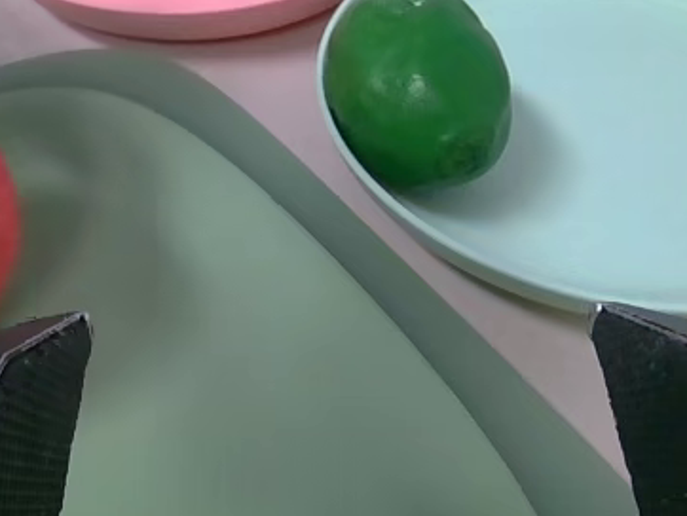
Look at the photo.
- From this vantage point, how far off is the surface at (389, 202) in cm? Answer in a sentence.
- I'd say 21.6 cm.
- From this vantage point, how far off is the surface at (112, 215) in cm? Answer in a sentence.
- I'd say 22.9 cm.
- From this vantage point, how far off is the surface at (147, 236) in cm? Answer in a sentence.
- I'd say 22.4 cm.
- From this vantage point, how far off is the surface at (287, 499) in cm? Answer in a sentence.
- I'd say 17.4 cm.
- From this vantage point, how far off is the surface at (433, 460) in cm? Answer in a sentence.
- I'd say 18.2 cm.
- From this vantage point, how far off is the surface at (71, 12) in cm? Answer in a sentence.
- I'd say 28.5 cm.
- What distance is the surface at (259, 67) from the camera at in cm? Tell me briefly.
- Estimated at 28.3 cm.
